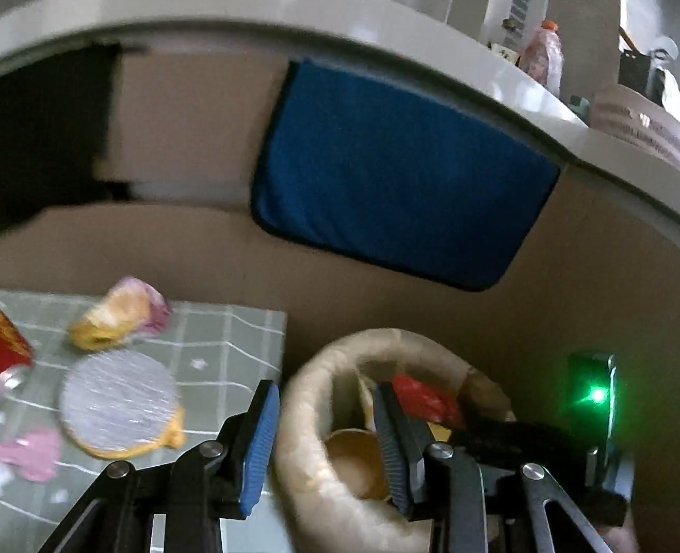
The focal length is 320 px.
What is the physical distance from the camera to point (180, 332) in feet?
0.948

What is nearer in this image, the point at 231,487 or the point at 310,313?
the point at 231,487

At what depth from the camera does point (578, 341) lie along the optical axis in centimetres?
34.3

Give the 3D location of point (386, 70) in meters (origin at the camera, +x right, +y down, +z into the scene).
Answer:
(0.048, -0.205, 0.266)

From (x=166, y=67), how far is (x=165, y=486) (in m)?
0.304

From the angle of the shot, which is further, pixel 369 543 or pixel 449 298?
pixel 449 298

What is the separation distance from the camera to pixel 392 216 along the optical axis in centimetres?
33.7

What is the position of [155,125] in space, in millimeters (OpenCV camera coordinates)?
(-165, -143, 232)

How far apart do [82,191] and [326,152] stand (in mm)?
247

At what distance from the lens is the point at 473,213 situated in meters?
0.358

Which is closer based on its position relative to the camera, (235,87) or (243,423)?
(243,423)

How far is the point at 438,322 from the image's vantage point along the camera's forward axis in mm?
452

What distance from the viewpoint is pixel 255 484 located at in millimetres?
69

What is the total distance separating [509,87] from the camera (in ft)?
0.849

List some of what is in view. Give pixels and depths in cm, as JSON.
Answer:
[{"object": "yellow-pink wrapper", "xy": [122, 311], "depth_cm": 25.5}, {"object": "round silver wrapper", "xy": [116, 400], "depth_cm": 18.5}, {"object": "cream-lined bin", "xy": [302, 452], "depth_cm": 20.0}, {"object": "brown paper cup", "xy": [353, 457], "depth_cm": 22.6}, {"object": "red bag", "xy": [420, 400], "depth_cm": 28.0}, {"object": "green grid cloth", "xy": [230, 338], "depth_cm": 30.2}]

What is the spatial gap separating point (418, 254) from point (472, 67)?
0.738 feet

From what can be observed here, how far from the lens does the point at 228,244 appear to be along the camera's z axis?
0.315 m

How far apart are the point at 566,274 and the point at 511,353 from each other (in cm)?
16.0
